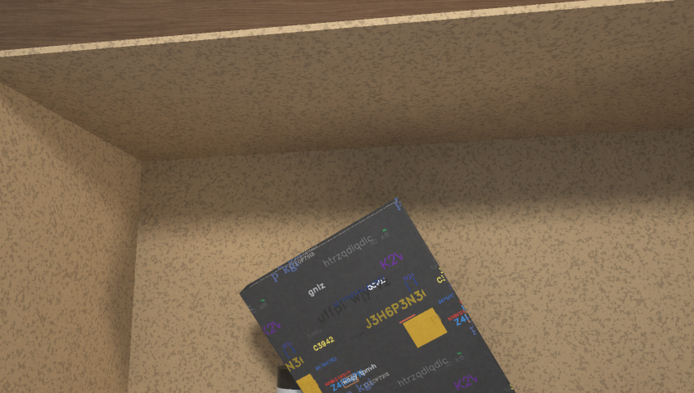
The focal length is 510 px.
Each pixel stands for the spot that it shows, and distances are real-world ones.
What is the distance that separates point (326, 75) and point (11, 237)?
23.4 centimetres

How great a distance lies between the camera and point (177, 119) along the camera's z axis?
409 millimetres

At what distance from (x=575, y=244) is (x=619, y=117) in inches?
4.50

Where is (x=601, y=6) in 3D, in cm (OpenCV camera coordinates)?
(13.4, -10.0, 27.1)

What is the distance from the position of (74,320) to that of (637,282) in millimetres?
464

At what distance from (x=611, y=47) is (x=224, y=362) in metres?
0.40

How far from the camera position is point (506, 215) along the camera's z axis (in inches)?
18.38

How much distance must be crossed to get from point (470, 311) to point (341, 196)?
0.16m

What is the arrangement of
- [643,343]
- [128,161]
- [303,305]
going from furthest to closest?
[128,161]
[643,343]
[303,305]

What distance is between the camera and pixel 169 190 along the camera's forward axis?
50.8 centimetres

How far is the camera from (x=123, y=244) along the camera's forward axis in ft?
1.56

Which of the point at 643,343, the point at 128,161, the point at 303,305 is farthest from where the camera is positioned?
the point at 128,161

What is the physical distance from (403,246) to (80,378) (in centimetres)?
27.5

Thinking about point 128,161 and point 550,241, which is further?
point 128,161

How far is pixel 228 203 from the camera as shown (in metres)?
0.50

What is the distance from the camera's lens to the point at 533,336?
1.451 feet

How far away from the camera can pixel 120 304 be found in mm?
466

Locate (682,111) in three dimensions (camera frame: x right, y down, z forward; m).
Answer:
(0.277, -0.070, 0.424)

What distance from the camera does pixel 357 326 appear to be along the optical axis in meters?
0.37

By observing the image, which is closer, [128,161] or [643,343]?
[643,343]

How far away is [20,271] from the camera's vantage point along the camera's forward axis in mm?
346

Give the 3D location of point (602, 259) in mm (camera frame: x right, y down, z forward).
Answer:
(224, 55, 450)

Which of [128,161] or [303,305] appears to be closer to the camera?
[303,305]
